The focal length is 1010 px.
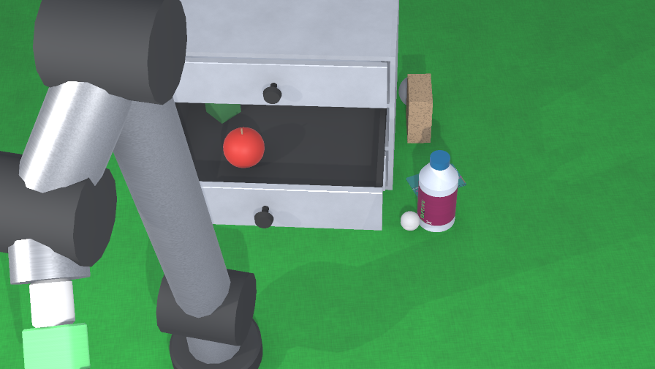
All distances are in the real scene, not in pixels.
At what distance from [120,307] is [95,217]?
0.557 metres

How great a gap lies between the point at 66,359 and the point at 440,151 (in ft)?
2.414

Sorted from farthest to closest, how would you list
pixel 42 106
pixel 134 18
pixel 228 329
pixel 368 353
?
pixel 368 353
pixel 228 329
pixel 42 106
pixel 134 18

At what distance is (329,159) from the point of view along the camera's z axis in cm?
156.2

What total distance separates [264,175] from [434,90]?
16.74 inches

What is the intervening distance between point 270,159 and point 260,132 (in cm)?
6.2

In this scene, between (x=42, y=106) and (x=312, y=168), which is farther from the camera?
(x=312, y=168)

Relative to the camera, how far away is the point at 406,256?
1.556 meters

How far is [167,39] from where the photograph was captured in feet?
2.985

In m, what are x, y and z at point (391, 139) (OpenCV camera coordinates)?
(0.099, -0.070, 1.569)

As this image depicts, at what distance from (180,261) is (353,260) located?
42.8cm

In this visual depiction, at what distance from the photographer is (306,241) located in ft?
5.191

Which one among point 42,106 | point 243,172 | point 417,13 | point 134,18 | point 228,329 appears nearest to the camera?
point 134,18

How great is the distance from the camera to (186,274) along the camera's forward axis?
3.971ft

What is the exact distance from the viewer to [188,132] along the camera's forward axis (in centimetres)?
161.3

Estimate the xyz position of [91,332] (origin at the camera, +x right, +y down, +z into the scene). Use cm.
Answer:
(-34.4, 21.6, 147.7)

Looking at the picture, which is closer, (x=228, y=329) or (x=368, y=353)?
(x=228, y=329)

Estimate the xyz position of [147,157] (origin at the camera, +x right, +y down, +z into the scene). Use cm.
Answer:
(-18.0, -2.7, 101.1)

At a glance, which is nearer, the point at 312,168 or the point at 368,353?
the point at 368,353

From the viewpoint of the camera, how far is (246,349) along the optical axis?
1406mm

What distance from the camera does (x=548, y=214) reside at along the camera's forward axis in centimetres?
160.5

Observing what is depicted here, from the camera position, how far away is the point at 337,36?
148.7cm

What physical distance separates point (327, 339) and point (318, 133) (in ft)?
1.105
